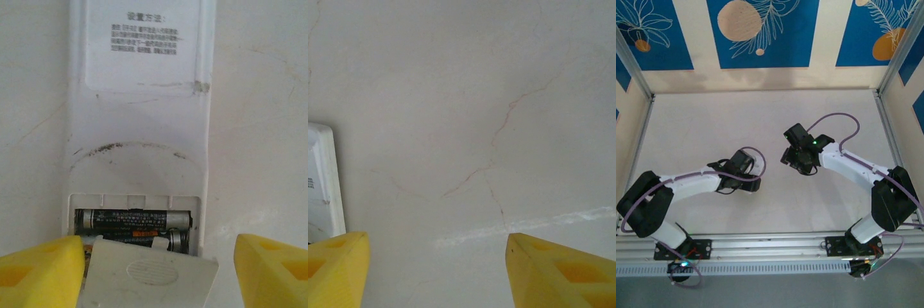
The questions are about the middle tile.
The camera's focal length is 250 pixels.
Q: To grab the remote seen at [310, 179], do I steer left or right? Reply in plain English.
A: To line up with the remote seen at [310, 179], the gripper must shift left.
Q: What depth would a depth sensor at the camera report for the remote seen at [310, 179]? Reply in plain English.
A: Along the camera's viewing axis, the remote seen at [310, 179] is 21.2 cm out.
